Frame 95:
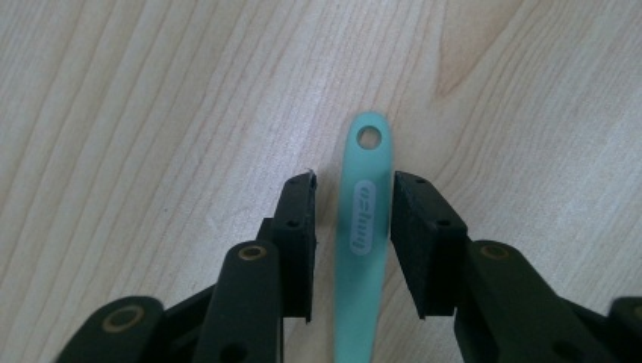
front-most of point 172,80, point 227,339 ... point 227,339
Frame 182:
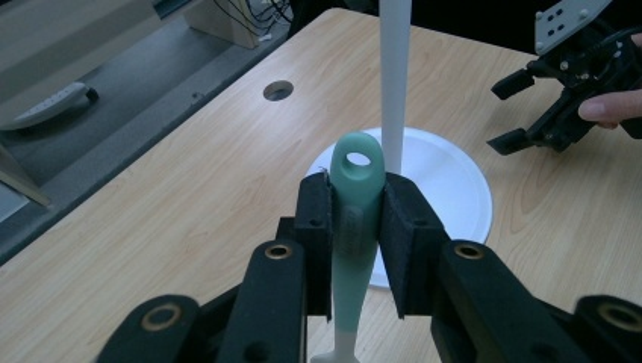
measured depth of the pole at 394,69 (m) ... 0.231
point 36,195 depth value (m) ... 1.232
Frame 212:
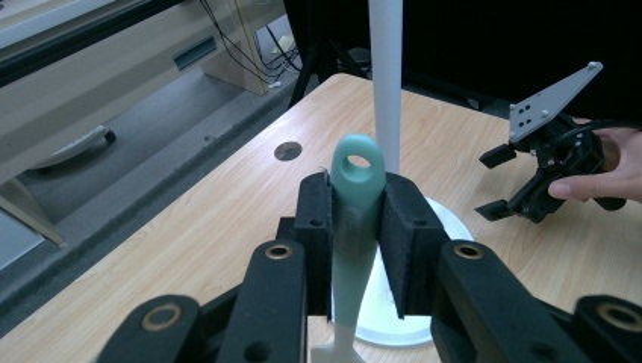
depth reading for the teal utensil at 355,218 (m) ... 0.103
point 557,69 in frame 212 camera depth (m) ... 1.207
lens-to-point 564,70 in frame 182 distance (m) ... 0.291
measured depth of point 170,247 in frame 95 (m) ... 0.119
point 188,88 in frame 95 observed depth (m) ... 0.115
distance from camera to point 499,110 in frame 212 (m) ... 1.510
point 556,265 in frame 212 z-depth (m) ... 0.370
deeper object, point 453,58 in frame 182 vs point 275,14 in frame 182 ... point 275,14 in frame 182
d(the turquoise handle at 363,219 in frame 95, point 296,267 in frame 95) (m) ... 0.031
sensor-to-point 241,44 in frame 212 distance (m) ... 1.666
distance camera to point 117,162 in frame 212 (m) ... 1.645
